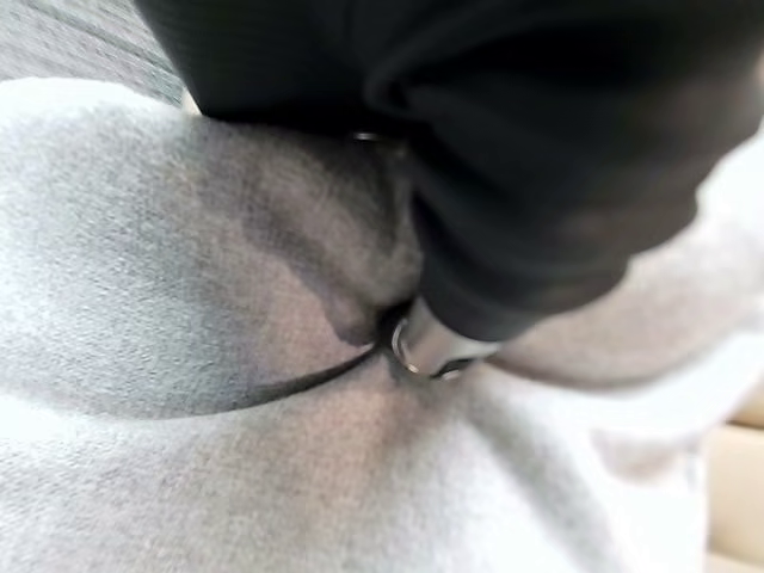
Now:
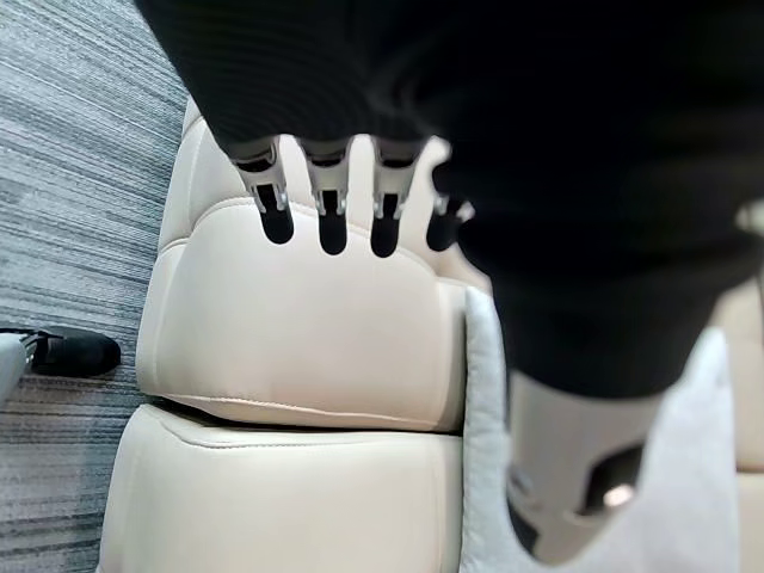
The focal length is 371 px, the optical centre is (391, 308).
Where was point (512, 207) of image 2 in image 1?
on the gripper
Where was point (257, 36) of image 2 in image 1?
on the gripper
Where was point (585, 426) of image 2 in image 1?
moved
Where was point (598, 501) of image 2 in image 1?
on the gripper
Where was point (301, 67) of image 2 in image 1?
on the gripper
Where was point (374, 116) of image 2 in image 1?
on the gripper
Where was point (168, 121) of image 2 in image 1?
out of view
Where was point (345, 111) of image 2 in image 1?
on the gripper
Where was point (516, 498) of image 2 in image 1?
on the gripper
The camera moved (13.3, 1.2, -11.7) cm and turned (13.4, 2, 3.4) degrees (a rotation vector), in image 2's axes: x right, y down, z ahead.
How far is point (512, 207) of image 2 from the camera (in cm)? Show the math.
Match in image 1: it moves with the camera, so can't triangulate
Depth ≈ 5.4 cm
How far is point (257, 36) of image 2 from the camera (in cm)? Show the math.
Match in image 1: it moves with the camera, so can't triangulate
Depth ≈ 6.0 cm
